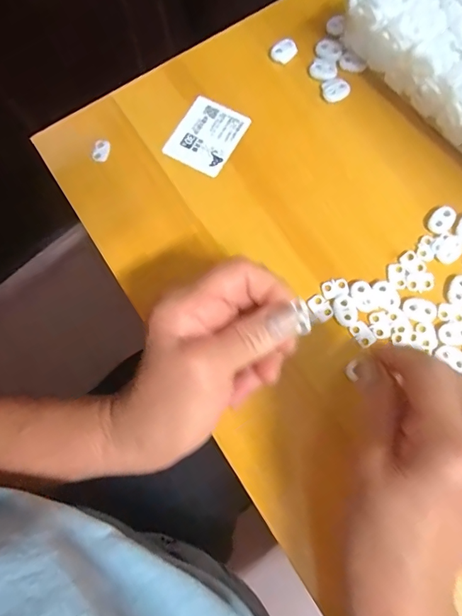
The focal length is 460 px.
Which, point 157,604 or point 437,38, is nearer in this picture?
point 157,604

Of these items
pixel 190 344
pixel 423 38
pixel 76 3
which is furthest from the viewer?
pixel 76 3

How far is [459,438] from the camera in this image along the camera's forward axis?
19.7 cm

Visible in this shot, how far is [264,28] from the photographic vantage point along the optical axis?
38.6 cm

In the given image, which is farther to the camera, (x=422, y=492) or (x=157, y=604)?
(x=157, y=604)

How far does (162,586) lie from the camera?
9.75 inches

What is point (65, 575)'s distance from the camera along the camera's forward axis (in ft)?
0.681

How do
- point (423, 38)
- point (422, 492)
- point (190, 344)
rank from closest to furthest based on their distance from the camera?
point (422, 492)
point (190, 344)
point (423, 38)

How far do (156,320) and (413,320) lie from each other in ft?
0.610

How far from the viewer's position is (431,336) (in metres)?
0.317

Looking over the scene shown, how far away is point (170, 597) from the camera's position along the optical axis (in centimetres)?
24.6

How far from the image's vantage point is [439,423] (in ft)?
0.667

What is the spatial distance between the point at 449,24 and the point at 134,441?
34.9cm

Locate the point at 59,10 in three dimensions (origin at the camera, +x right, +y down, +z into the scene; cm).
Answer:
(-23.4, -40.5, 62.8)

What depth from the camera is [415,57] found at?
0.313 meters

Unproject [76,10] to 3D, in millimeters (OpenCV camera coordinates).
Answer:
(-217, -417, 645)

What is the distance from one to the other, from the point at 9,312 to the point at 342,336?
28.39 inches

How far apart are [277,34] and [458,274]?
0.245 metres

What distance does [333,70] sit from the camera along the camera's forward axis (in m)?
0.373

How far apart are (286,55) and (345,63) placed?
1.91 inches

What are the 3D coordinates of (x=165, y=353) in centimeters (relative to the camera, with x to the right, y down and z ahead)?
(-3.3, 2.2, 22.9)

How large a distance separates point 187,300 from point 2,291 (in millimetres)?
729
